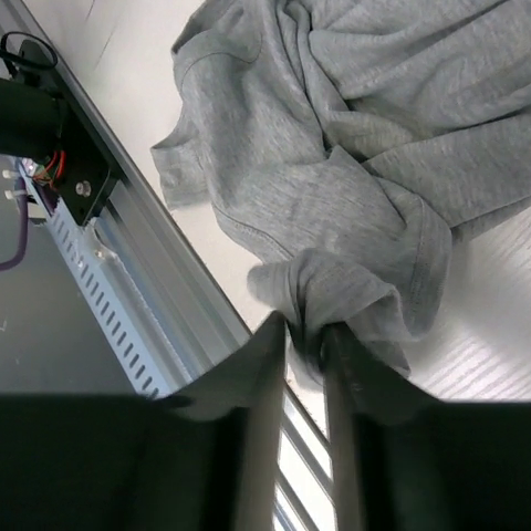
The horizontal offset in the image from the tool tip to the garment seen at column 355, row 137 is 24 mm right.
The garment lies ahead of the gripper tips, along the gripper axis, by 97 mm.
